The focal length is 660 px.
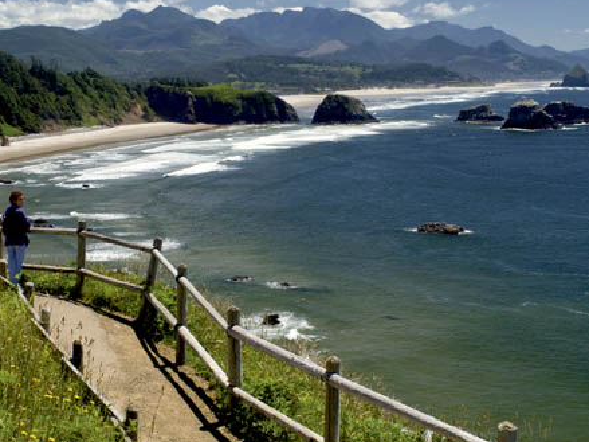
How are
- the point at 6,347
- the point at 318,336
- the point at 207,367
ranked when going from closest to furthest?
the point at 6,347
the point at 207,367
the point at 318,336

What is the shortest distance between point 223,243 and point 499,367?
21.3 m

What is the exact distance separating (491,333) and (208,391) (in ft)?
64.4

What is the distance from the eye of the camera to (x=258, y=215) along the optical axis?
166 feet

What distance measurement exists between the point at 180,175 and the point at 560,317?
4886 centimetres

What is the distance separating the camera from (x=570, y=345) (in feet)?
87.5

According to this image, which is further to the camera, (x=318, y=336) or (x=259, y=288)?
(x=259, y=288)

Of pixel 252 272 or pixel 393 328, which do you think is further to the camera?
pixel 252 272

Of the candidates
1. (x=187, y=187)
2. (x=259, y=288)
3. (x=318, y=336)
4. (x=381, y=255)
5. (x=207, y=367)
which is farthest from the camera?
(x=187, y=187)

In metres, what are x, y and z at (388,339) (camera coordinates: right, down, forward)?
(3.63, 4.58, 25.95)

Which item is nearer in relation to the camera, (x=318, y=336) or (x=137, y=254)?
(x=318, y=336)

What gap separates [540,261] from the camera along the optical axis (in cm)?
3858

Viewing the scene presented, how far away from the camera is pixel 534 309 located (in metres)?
30.6

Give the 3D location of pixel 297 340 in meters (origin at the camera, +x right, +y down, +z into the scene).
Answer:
(0.09, 4.28, 23.80)

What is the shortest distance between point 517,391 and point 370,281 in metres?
12.2

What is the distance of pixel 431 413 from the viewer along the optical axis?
19.8m

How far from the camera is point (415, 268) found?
3659 centimetres

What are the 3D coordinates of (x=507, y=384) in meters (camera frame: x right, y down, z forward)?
(7.21, 5.55, 22.93)

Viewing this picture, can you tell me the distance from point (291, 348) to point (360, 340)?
16.3 feet

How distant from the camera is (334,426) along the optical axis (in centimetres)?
762

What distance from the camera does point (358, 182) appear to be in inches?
2656

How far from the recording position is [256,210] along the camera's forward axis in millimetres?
52596

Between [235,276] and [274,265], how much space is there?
364cm
